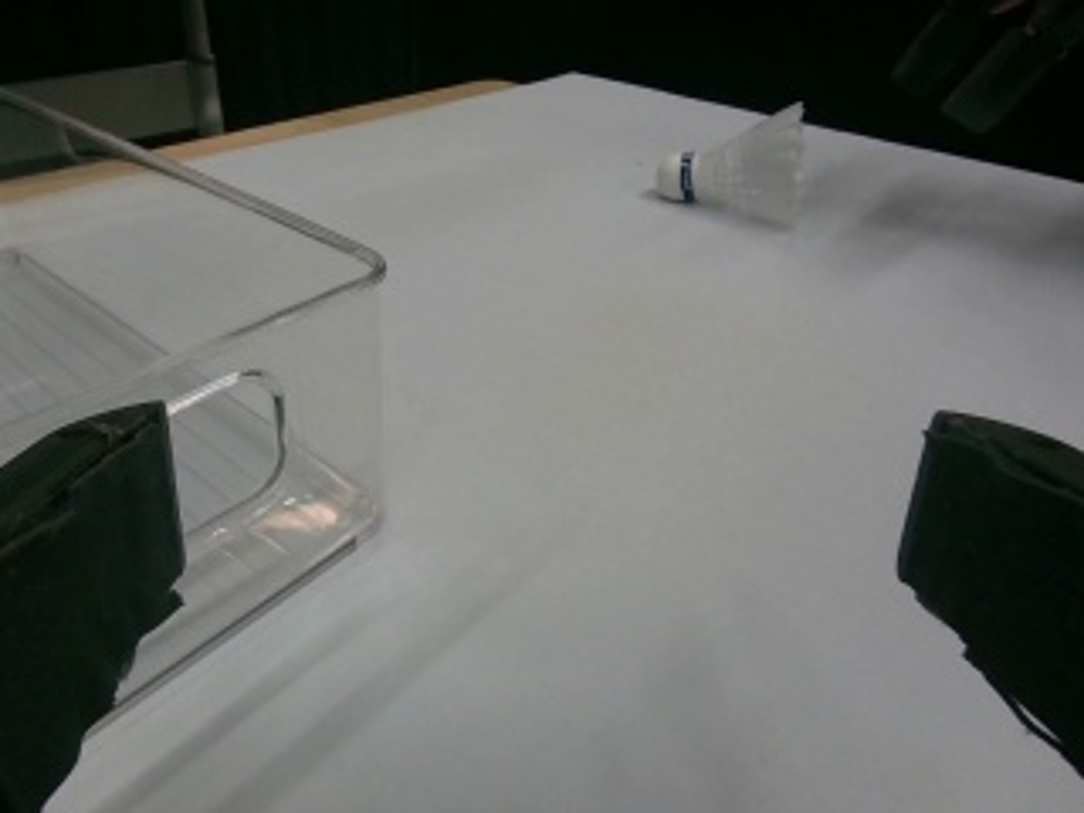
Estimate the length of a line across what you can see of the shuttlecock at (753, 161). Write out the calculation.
Actual size ≈ 6.9 cm
Edges: (671, 155), (799, 165)
Size in pixels = sqrt((799 - 671)^2 + (165 - 155)^2) = 128 px
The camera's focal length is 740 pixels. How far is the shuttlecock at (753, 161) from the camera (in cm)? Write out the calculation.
Distance from the camera = focal length * actual size / size in pixels = 740 * 6.9 / 128 = 39.9 cm
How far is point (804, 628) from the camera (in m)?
0.19
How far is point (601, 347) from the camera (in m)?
0.29
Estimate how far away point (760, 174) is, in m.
0.41
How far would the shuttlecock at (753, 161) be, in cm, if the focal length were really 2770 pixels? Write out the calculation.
Distance from the camera = focal length * actual size / size in pixels = 2770 * 6.9 / 128 = 149.3 cm
